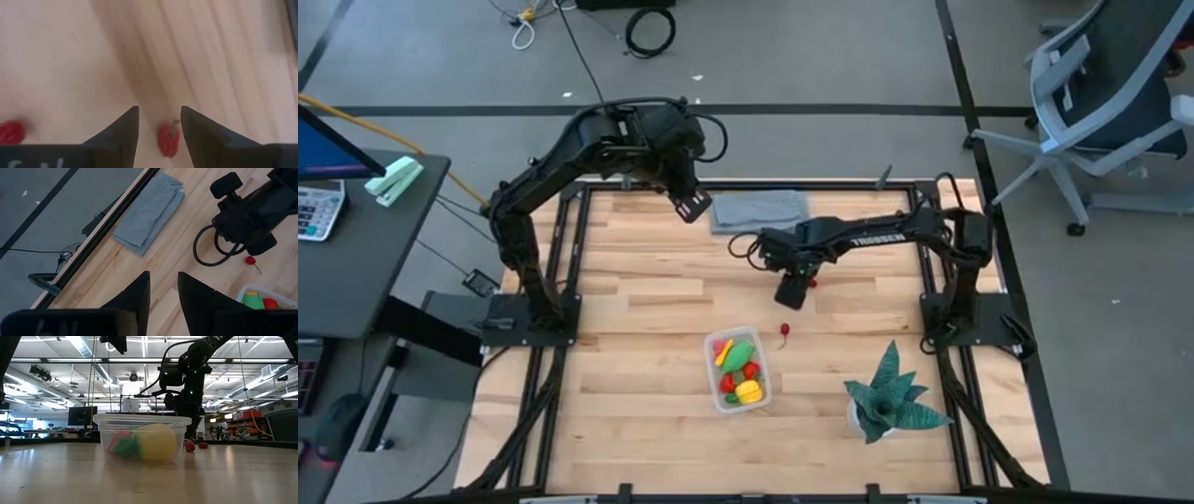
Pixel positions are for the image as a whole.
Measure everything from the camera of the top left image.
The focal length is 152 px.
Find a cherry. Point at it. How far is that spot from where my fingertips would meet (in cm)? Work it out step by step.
Where the fingertips would meet: at (162, 110), depth ≈ 10.9 cm
Cherry: at (168, 139), depth ≈ 14.2 cm
Forward = object depth - fingertip depth = 14.2 - 10.9 = 3.3 cm
Right of the fingertips ≈ 0.9 cm
Down from the fingertips ≈ 3.3 cm
Distance = √(forward² + right² + down²) = √(3.3² + 0.9² + 3.3²) = 4.8 cm
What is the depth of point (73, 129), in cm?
13.9
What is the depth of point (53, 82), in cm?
12.8
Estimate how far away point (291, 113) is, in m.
0.157
